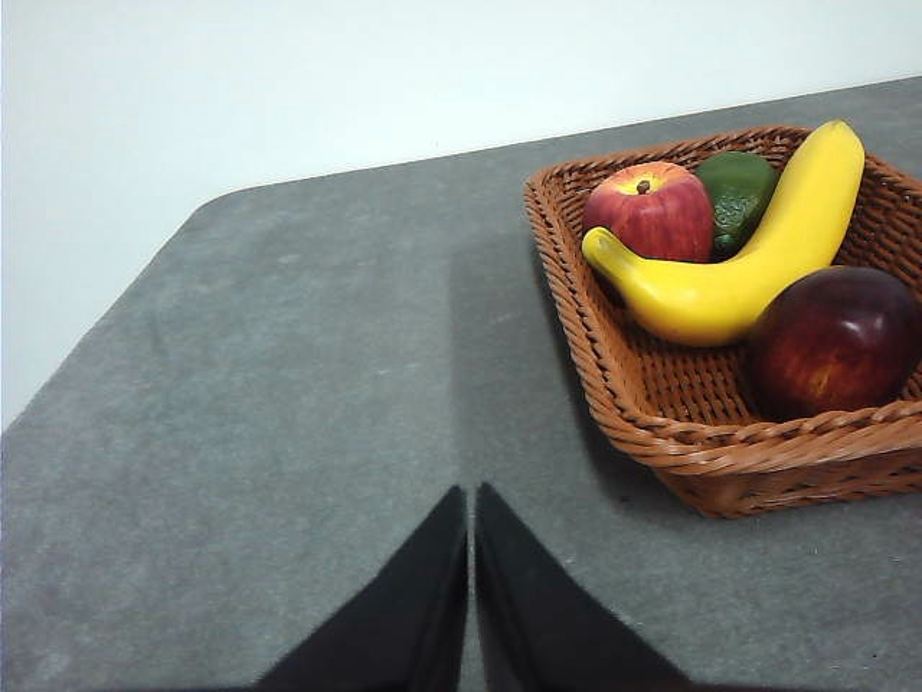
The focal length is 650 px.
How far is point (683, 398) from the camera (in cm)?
30.2
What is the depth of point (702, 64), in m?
0.668
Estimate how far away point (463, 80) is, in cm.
65.8
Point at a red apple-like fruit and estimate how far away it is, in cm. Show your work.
Location: (654, 205)
Edge pixels: (585, 204), (712, 214)
Apparent size = sqrt((712 - 585)**2 + (214 - 204)**2) = 127 px
Actual size ~ 6.6 cm
Distance = focal length * actual size / apparent size = 650 * 6.6 / 127 = 33.8 cm
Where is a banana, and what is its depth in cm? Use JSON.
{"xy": [689, 303], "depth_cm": 29.8}
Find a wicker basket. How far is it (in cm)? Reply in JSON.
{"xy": [667, 402], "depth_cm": 30.0}
